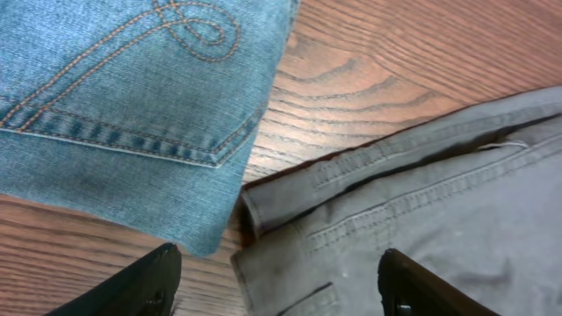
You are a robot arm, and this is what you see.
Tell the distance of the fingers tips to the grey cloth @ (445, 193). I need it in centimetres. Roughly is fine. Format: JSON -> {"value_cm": 14}
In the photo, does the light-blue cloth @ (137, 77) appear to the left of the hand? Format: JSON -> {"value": true}
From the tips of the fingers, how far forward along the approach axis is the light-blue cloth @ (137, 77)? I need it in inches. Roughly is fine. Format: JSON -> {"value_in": 2}
